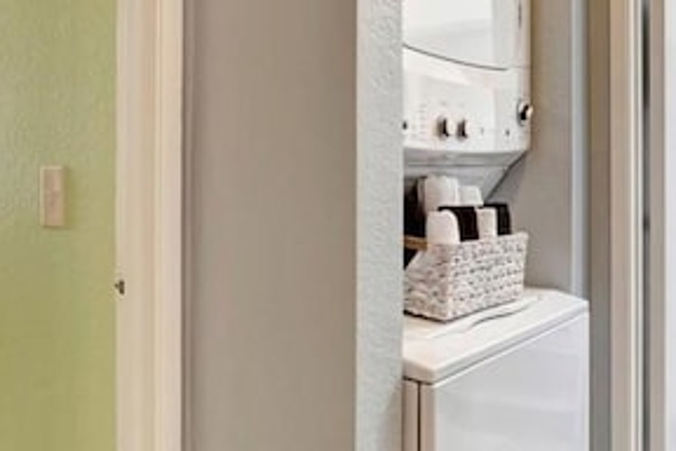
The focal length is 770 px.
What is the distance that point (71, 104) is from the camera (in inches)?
57.7

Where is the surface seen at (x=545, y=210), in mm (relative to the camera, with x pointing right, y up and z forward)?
(482, 33, 1792)

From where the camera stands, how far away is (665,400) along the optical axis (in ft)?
6.31

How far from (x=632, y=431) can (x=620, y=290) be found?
0.34 meters

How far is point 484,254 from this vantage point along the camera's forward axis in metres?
1.48

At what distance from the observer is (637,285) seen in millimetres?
1832

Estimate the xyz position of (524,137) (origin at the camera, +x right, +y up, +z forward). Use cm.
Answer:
(43, 20, 178)

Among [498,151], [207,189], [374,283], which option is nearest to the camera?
[374,283]

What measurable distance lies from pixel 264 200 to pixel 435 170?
688 millimetres

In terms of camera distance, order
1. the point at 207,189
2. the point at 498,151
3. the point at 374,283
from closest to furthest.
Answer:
the point at 374,283, the point at 207,189, the point at 498,151

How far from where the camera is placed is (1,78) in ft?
5.43

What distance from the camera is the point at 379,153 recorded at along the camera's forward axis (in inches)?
42.7

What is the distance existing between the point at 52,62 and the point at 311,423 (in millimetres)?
903

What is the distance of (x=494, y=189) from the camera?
6.17 ft

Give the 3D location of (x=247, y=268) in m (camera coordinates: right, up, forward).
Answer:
(-0.14, -0.07, 1.19)

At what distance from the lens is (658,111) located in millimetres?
1921

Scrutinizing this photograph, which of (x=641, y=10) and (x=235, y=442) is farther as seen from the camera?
(x=641, y=10)

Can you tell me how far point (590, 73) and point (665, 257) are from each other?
1.64 ft

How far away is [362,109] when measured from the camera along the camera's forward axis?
41.5 inches

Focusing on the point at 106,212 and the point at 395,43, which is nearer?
the point at 395,43

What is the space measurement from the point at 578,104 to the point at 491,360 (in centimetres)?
79

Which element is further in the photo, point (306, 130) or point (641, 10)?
point (641, 10)

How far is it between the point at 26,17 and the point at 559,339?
1256 millimetres
